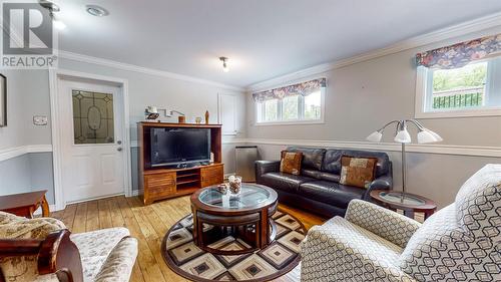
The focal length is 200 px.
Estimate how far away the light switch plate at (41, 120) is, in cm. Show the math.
Opposite edges: (32, 120), (48, 120)
True size: about 20.8 cm
Size in pixels = 48 - 32 = 16 px
Depth = focal length * true size / size in pixels = 200 * 20.8 / 16 = 260.0 cm
